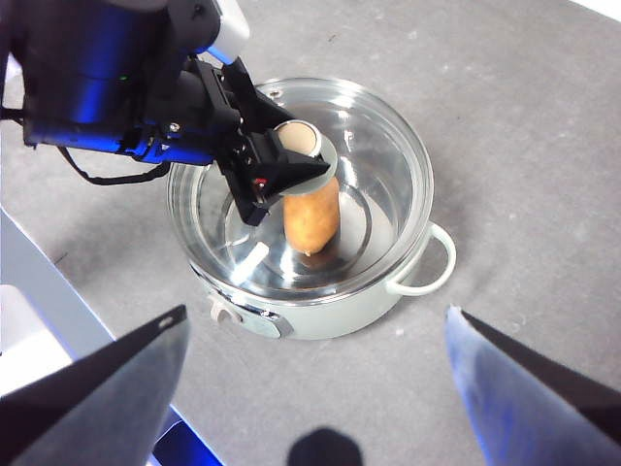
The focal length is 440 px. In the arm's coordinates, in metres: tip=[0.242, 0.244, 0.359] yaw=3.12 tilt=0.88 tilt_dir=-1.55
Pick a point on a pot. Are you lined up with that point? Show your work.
Pot: at (320, 315)
Where the gripper would land if lowered straight down: (329, 427)
Offset right in the image ≈ -0.007 m
Offset up in the image ≈ 0.078 m
Image right, in the arm's axes = (cos(yaw), sin(yaw)) = (cos(3.12), sin(3.12)) = (-1.000, 0.022)
Image up, in the arm's axes = (-sin(yaw), cos(yaw)) = (-0.022, -1.000)
Move = offset right × image right + offset up × image up = -0.007 × (-1.000, 0.022) + 0.078 × (-0.022, -1.000) = (0.005, -0.078) m
New position = tip + move = (0.242, 0.244) + (0.005, -0.078) = (0.247, 0.166) m
Length of the move = √(0.005² + (-0.078)²) = 0.078 m
Lined up (within 0.02 m)? 0.078 ≥ 0.02, so no
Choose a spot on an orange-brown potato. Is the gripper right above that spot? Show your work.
Orange-brown potato: at (312, 221)
Where the gripper would land if lowered straight down: (329, 427)
Offset right in the image ≈ -0.015 m
Offset up in the image ≈ 0.173 m
Image right, in the arm's axes = (cos(yaw), sin(yaw)) = (cos(3.12), sin(3.12)) = (-1.000, 0.022)
Image up, in the arm's axes = (-sin(yaw), cos(yaw)) = (-0.022, -1.000)
Move = offset right × image right + offset up × image up = -0.015 × (-1.000, 0.022) + 0.173 × (-0.022, -1.000) = (0.011, -0.173) m
New position = tip + move = (0.242, 0.244) + (0.011, -0.173) = (0.253, 0.071) m
Length of the move = √(0.011² + (-0.173)²) = 0.173 m
Lined up (within 0.02 m)? 0.173 ≥ 0.02, so no
